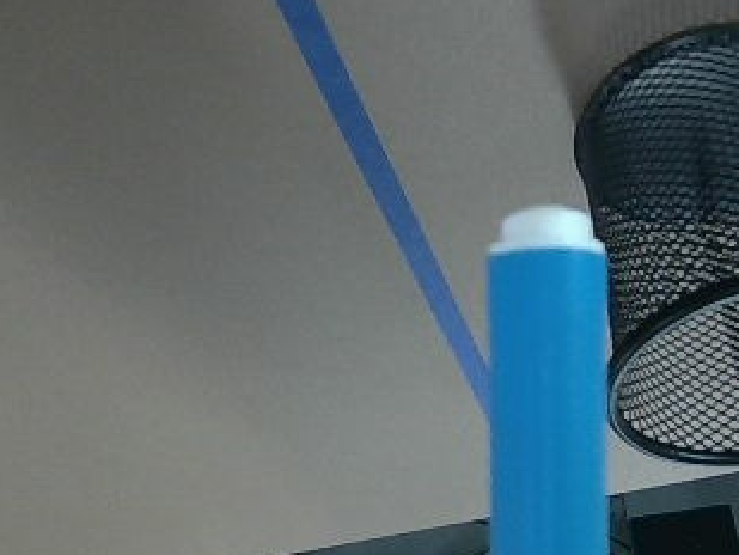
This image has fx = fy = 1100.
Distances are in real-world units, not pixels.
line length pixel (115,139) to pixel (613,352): 0.168 m.
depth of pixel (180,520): 0.544 m.
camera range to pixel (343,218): 0.380 m.
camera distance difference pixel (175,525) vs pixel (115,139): 0.195 m.
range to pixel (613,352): 0.285 m.
